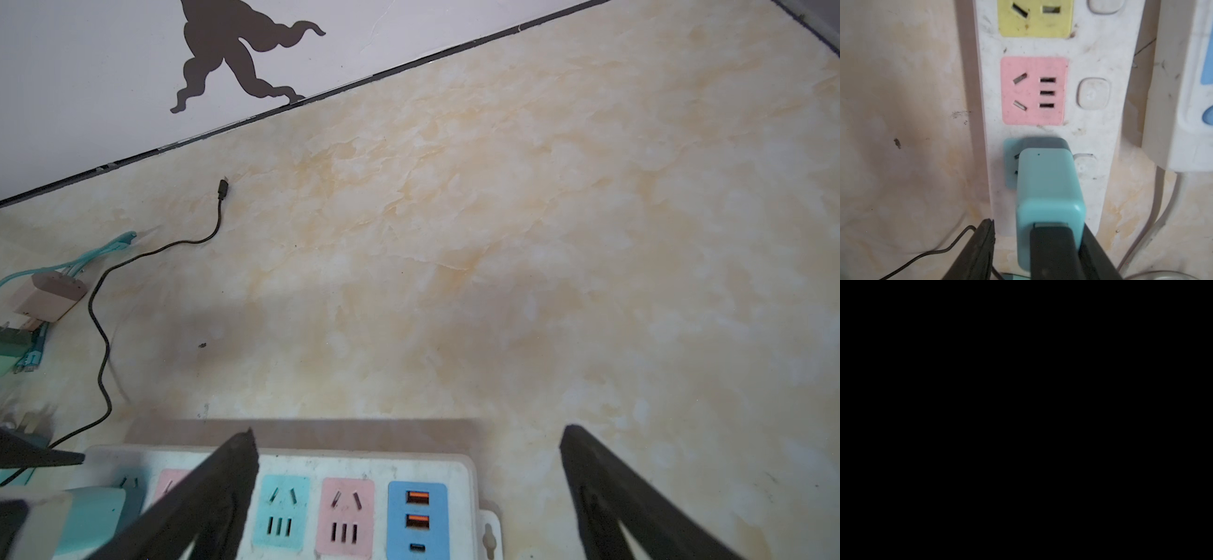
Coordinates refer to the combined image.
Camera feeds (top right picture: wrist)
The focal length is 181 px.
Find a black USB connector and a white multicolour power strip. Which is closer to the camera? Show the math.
Black USB connector: at (1050, 258), depth ≈ 5.6 cm
White multicolour power strip: at (1098, 56), depth ≈ 8.8 cm
Comparison: 5.6 < 8.8
Closer: black USB connector
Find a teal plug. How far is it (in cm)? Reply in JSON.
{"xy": [1048, 185], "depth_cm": 7.1}
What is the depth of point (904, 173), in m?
0.154
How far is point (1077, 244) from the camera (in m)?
0.070
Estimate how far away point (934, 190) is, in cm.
15.9
